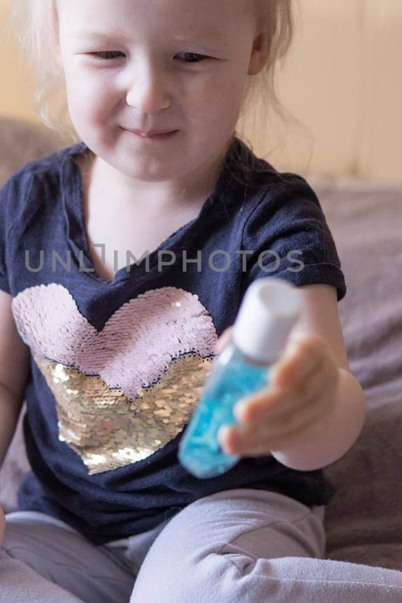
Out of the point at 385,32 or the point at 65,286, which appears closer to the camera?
the point at 65,286

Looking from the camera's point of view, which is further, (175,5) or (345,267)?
(345,267)

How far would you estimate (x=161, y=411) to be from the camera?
0.82 meters

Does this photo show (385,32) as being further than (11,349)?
Yes

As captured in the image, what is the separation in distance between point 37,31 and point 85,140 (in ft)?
0.47

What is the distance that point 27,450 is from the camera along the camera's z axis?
0.93m

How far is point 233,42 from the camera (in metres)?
0.72

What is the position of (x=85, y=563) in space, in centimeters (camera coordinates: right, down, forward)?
(-10, 24, 84)

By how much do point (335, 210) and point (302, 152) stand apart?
0.77ft

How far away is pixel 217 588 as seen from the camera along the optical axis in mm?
676

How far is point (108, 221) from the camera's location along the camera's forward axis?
855 millimetres

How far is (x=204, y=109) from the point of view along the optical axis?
72 cm

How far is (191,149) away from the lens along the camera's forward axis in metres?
0.74

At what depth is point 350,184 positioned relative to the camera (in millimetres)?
1440

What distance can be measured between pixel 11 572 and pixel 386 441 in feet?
1.46

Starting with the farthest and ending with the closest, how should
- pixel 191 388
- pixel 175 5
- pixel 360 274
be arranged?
pixel 360 274 > pixel 191 388 > pixel 175 5

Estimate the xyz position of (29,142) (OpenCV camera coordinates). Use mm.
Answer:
(-261, -243, 1398)

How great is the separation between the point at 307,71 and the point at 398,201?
30 cm

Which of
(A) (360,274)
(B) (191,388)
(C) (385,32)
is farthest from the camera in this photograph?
(C) (385,32)

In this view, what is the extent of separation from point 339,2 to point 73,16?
2.90 feet

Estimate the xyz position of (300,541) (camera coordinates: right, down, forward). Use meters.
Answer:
(0.08, 0.20, 0.81)

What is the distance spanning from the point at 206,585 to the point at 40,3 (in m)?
0.51

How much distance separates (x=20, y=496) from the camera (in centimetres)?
94
